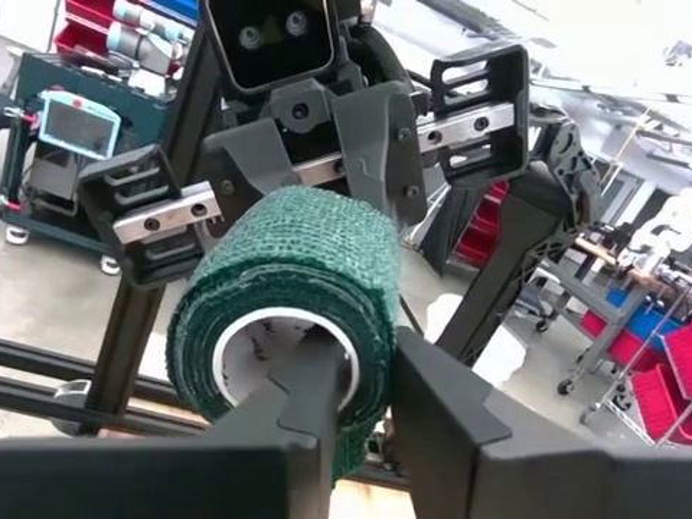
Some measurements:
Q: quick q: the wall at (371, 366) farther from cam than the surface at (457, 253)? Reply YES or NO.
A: NO
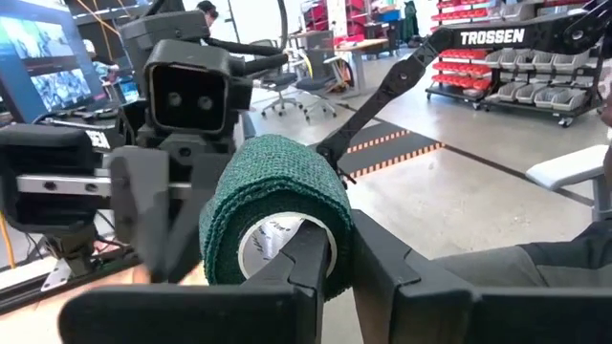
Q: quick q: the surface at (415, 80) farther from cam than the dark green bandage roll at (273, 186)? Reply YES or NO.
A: YES
